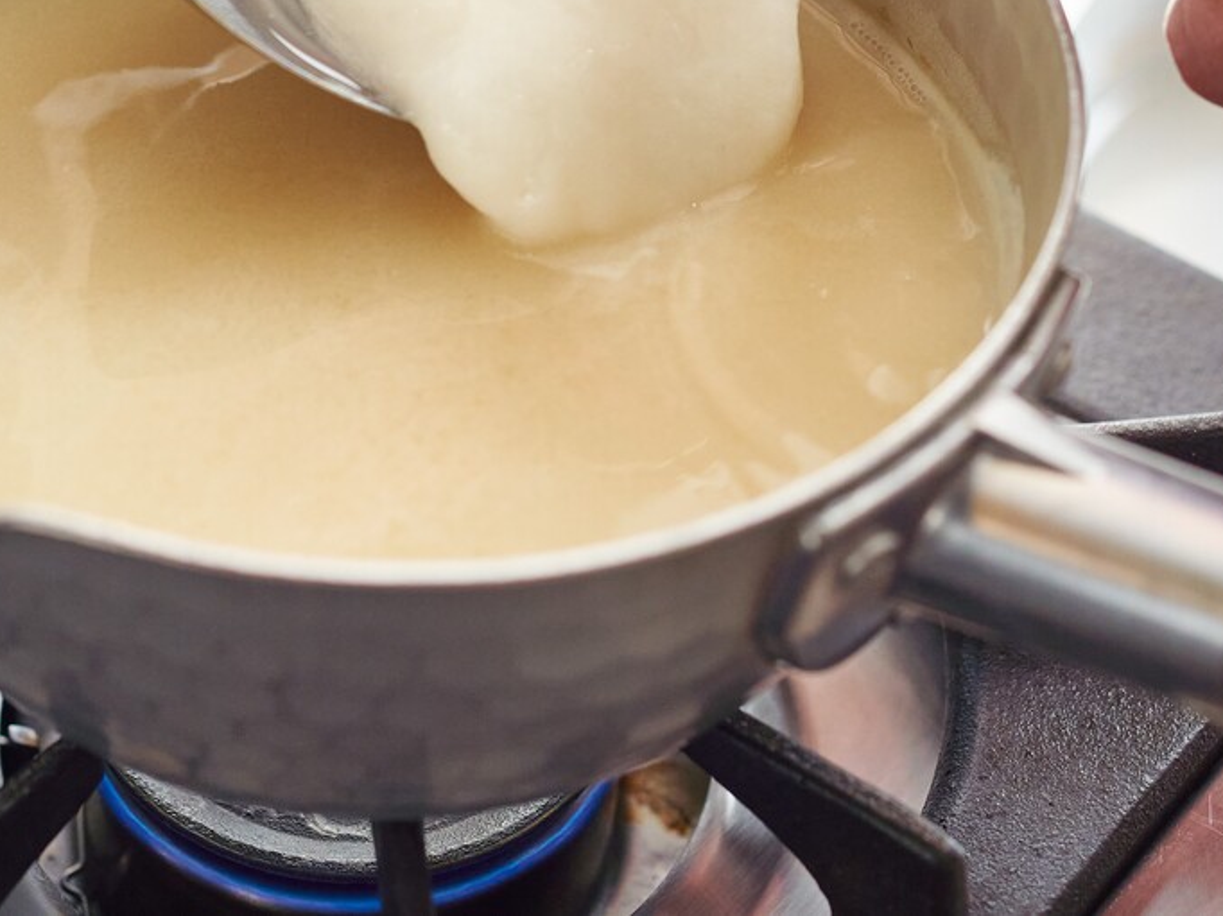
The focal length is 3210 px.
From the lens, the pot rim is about 0.330 meters away.
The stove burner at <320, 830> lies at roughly 0.430 meters from the camera.
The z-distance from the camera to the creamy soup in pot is 0.445 meters.
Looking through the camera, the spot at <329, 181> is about 0.468 meters away.
